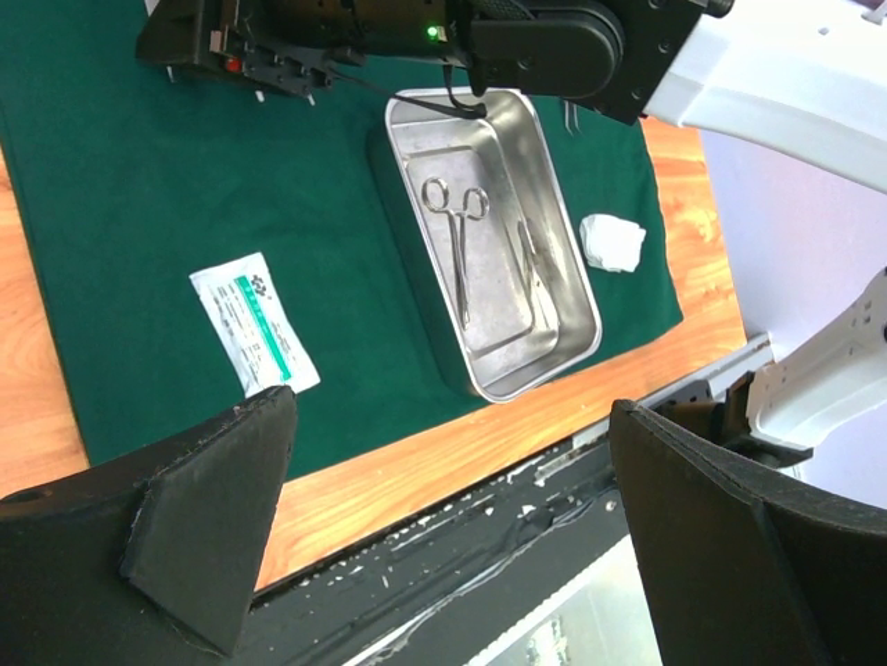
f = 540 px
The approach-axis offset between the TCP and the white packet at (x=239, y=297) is 0.15 metres.
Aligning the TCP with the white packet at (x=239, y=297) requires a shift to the left.
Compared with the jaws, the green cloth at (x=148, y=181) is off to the left.
